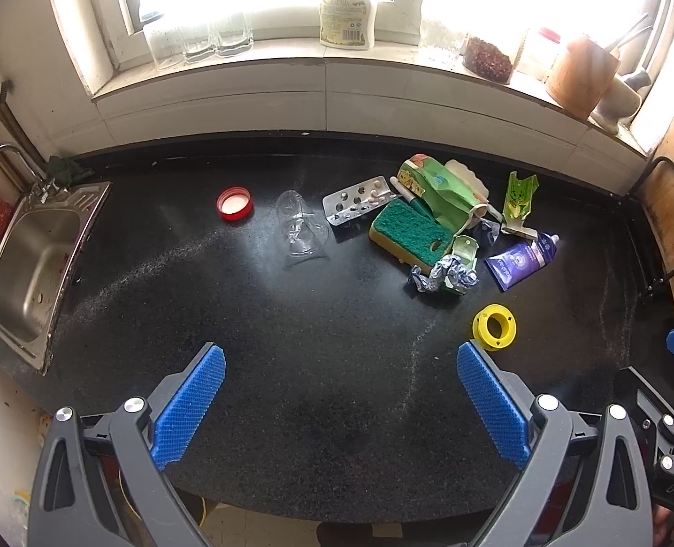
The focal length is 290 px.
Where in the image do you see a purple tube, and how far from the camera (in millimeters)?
(522, 258), 359 millimeters

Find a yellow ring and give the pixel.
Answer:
(494,327)

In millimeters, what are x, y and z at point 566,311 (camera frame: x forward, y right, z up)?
(334, 350, -63)

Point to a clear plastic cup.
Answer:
[300, 230]

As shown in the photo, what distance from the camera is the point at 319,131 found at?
42.0 cm

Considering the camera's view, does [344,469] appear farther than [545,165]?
No

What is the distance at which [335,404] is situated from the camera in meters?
0.290

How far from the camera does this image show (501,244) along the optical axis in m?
0.380

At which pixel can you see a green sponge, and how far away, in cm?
(408, 232), 35.3 cm

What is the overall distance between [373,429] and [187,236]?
1.166 feet

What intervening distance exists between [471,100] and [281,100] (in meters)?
0.284

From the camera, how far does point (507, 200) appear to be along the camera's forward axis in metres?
0.390

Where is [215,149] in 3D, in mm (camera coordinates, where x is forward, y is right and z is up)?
(439, -214, 216)

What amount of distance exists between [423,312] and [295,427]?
0.199 meters

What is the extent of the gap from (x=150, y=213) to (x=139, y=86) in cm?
22.7

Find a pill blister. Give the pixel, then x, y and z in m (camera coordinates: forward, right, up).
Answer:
(359, 199), at (0.404, 0.033, 0.106)

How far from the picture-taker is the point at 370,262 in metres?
0.365

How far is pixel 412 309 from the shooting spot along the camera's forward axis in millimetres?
338

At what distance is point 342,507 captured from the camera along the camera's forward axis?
0.777 ft

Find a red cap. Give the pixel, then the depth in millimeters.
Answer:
(233, 203), 391 millimeters

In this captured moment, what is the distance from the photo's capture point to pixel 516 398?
0.071 meters

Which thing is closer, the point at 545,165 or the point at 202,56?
the point at 202,56

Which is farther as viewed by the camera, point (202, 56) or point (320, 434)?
point (202, 56)
